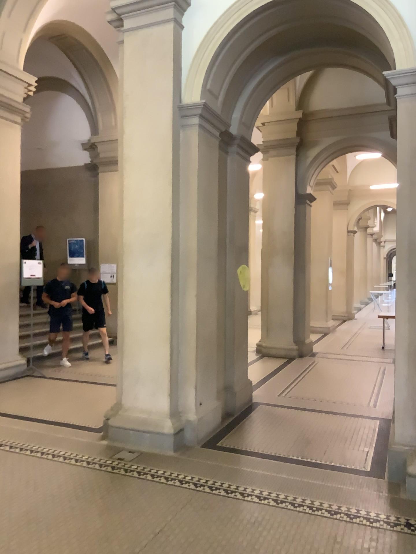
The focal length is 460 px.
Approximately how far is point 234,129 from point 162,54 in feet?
3.36

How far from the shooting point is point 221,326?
4.86 meters

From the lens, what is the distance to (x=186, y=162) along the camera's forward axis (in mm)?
4520

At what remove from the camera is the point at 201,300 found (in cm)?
470

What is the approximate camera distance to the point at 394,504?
10.6 ft

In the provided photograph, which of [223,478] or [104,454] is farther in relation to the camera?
[104,454]

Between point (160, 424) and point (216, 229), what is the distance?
6.55ft

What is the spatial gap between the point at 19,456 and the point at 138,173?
2.74 m

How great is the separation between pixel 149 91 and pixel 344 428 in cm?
382

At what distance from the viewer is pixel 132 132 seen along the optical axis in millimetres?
4473

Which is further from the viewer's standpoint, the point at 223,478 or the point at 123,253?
the point at 123,253

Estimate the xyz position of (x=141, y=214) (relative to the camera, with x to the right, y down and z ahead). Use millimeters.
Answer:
(-628, -537, 4398)

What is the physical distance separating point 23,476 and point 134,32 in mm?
4057

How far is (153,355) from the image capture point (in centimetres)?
435

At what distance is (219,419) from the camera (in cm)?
476

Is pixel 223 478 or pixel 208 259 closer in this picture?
pixel 223 478

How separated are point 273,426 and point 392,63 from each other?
353 centimetres

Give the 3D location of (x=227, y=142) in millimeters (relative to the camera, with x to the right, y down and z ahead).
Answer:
(213, -1344, 4871)

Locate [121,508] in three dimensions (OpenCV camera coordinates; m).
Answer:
(-0.58, 1.60, 3.13)

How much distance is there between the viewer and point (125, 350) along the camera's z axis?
177 inches

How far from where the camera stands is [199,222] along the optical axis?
185 inches

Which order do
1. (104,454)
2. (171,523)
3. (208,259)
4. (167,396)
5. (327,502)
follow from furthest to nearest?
(208,259) → (167,396) → (104,454) → (327,502) → (171,523)

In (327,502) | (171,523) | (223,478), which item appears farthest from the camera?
(223,478)
